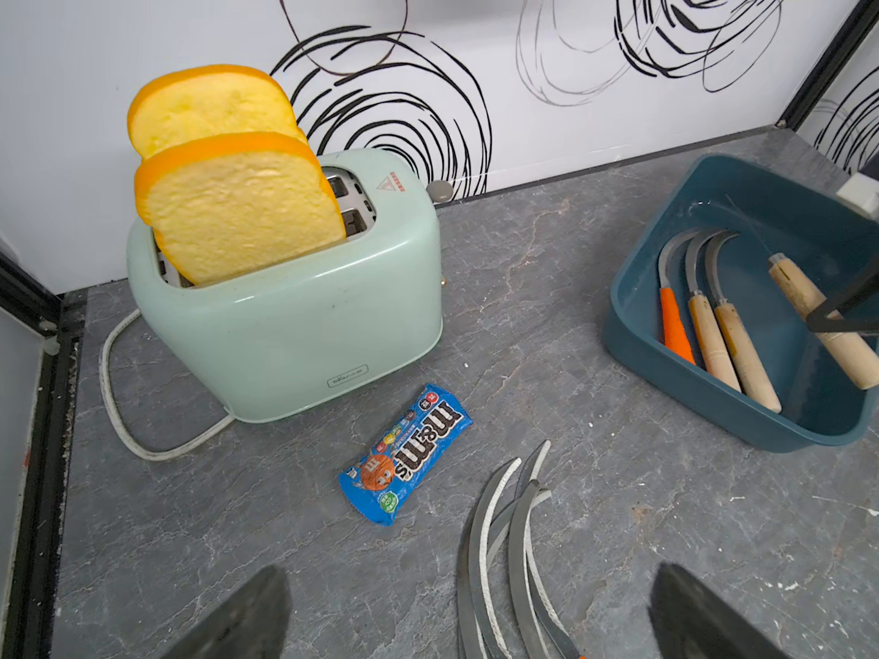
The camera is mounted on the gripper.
The forward distance from the fingertips along the approach axis to the wooden handle seen at (846, 346) is 0.25 meters.
The axial distance from the jaws to the orange handle seen at (674, 324) is 0.35 meters.
To grasp the wooden handle seen at (846, 346), the jaws have to slide right.
